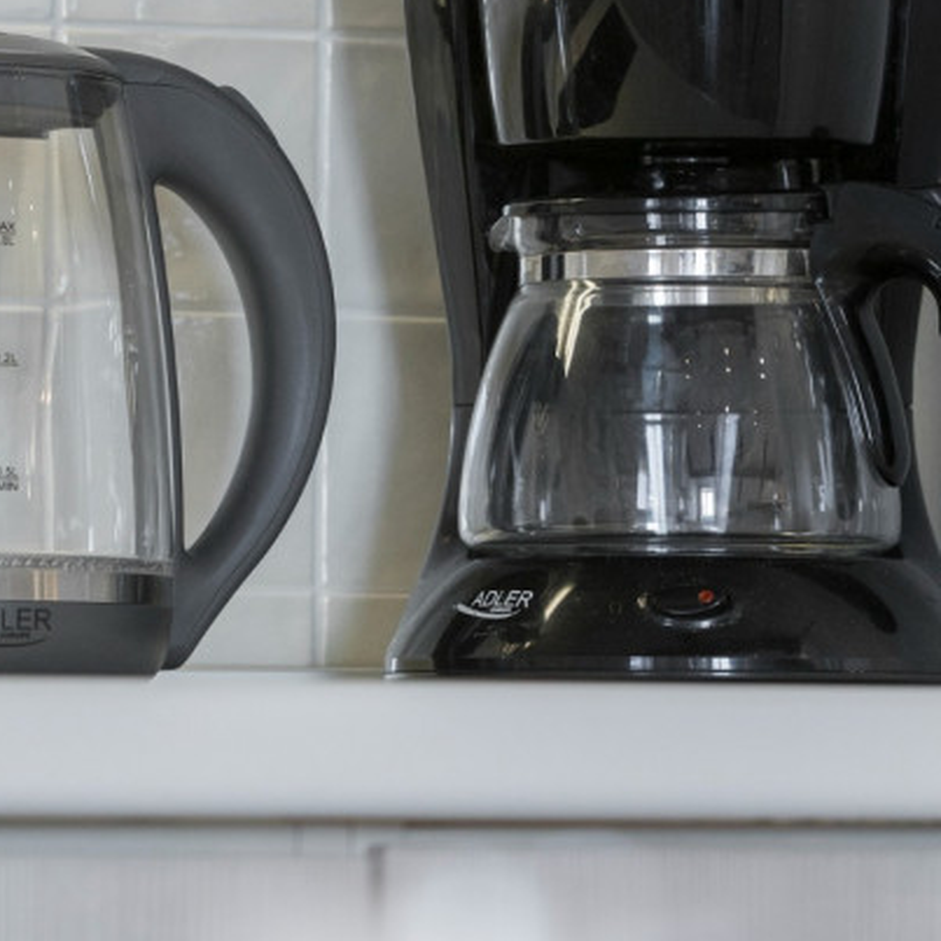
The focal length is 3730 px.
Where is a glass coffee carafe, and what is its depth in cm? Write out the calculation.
Location: (671, 386)
Edge pixels: (498, 335), (886, 451)
Apparent size = sqrt((886 - 498)**2 + (451 - 335)**2) = 405 px
Real size ~ 13.7 cm
Distance = focal length * real size / apparent size = 3730 * 13.7 / 405 = 126.2 cm
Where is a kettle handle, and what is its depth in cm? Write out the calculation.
Location: (274, 307)
Edge pixels: (190, 652), (218, 87)
Apparent size = sqrt((218 - 190)**2 + (652 - 87)**2) = 566 px
Real size ~ 20.1 cm
Distance = focal length * real size / apparent size = 3730 * 20.1 / 566 = 132.5 cm
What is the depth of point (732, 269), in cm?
126.5
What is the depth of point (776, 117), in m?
1.26
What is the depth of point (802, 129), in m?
1.26
